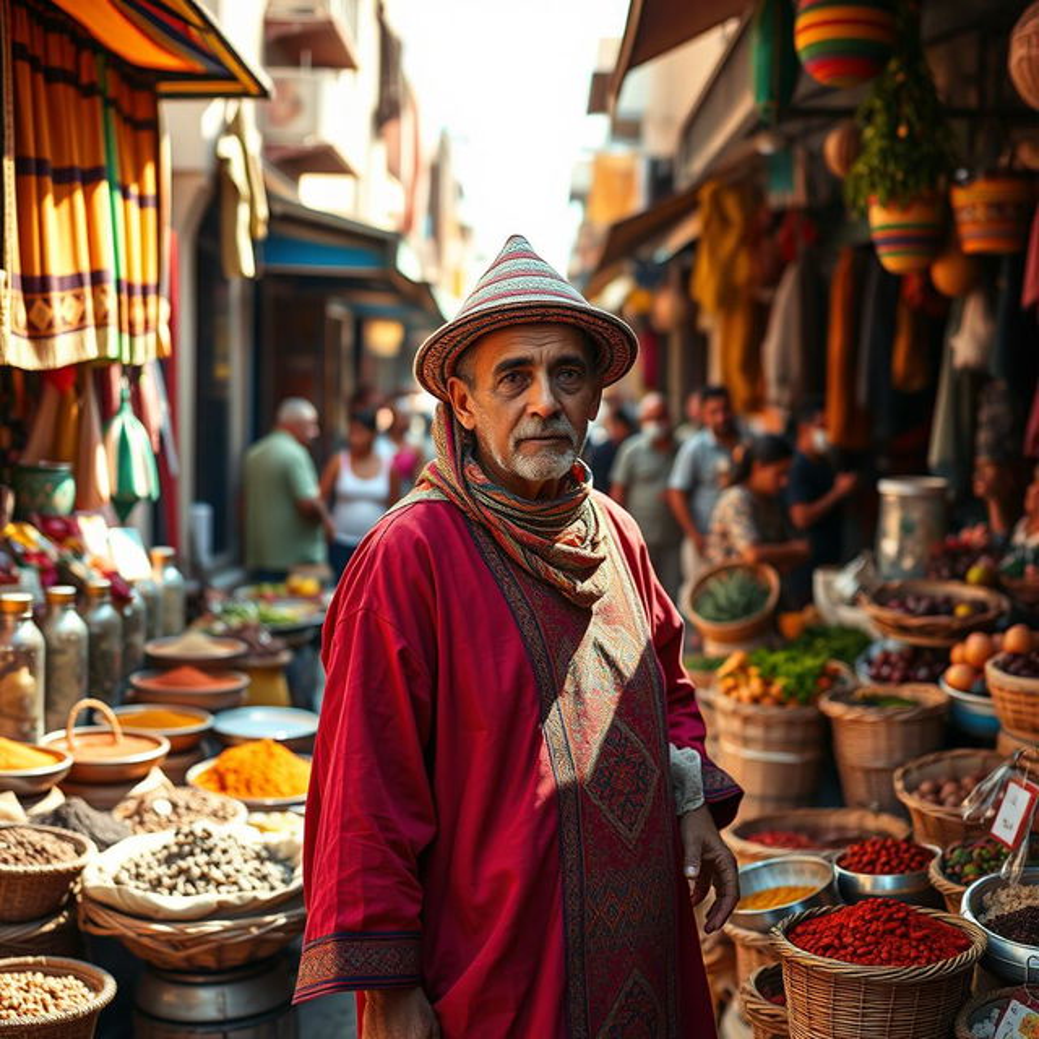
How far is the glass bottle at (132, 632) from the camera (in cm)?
547.7
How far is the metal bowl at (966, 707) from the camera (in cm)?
509.0
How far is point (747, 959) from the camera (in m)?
3.871
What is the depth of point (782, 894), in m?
4.125
